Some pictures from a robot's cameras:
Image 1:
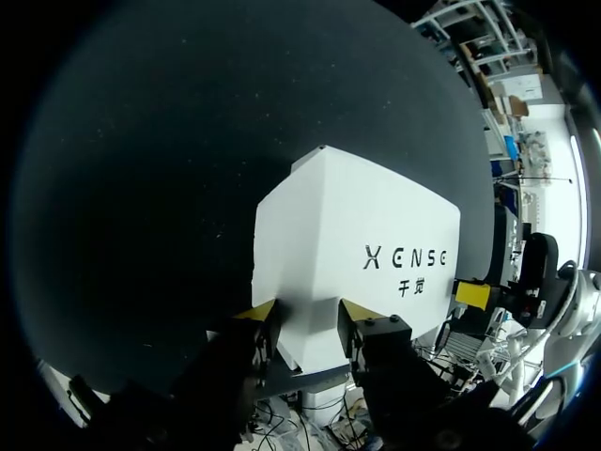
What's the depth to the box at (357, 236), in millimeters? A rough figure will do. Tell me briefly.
Close to 118 mm.

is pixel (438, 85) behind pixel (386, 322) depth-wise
yes

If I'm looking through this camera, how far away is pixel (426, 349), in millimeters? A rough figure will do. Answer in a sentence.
The depth is 1259 mm.

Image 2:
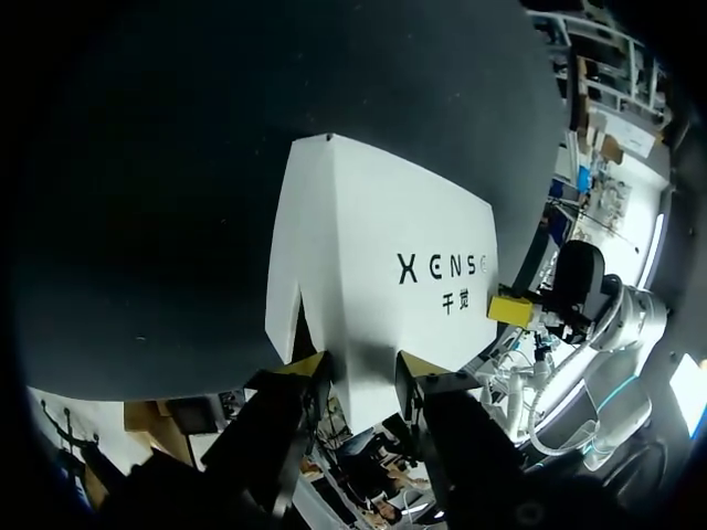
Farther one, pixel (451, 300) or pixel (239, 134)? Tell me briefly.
Probably pixel (451, 300).

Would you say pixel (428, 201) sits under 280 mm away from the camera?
yes

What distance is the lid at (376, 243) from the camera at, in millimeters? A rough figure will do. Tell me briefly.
Somewhere near 107 mm.

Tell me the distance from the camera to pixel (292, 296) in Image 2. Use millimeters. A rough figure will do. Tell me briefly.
124 mm.

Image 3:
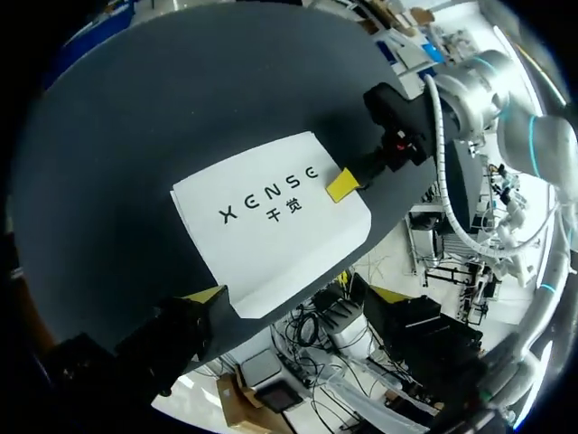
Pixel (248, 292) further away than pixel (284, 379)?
no

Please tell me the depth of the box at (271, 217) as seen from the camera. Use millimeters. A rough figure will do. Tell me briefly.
Depth: 186 mm.

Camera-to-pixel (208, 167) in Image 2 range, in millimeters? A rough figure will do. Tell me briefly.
Around 95 mm.

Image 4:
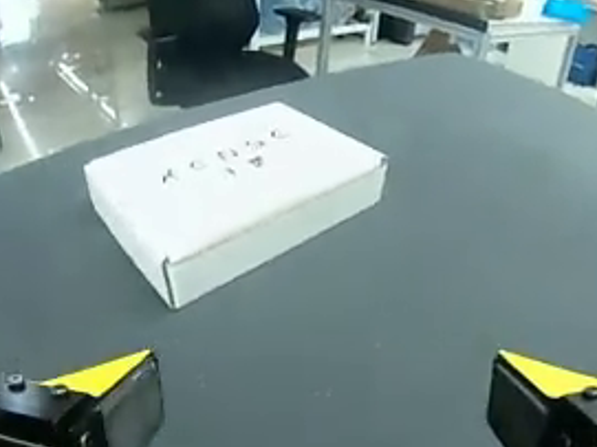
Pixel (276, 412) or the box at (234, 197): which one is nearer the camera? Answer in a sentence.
That's pixel (276, 412).

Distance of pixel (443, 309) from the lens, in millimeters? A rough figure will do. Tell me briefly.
Depth: 296 mm.

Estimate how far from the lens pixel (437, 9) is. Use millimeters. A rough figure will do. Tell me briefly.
Somewhere near 1355 mm.

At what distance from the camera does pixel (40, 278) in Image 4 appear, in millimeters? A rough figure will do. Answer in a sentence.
The camera is 298 mm from pixel (40, 278) in Image 4.

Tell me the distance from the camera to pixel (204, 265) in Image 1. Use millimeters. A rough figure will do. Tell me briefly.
118 mm.

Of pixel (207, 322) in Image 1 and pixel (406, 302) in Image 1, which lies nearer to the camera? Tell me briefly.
Should be pixel (207, 322) in Image 1.

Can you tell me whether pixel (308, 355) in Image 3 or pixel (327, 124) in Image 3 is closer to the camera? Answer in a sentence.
Pixel (327, 124) in Image 3 is in front.

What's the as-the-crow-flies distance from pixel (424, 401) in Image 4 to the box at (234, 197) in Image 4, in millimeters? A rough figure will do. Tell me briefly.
About 186 mm, straight-line.

